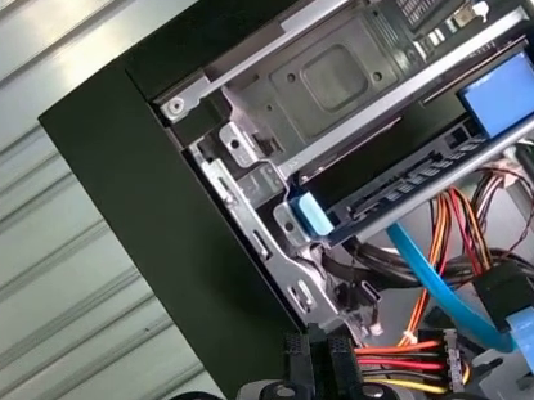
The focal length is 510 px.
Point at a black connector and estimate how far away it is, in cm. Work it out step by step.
Position in the image: (505, 291)
Opposite edges: (485, 308), (530, 283)
Apparent span = √((530 − 485)² + (308 − 283)²) = 51 px
Actual span ≈ 1.4 cm
Distance = focal length × actual span ÷ apparent span = 510 × 1.4 ÷ 51 = 14.0 cm
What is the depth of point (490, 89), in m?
0.183
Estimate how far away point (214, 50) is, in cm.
17.1
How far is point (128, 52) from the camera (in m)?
0.171
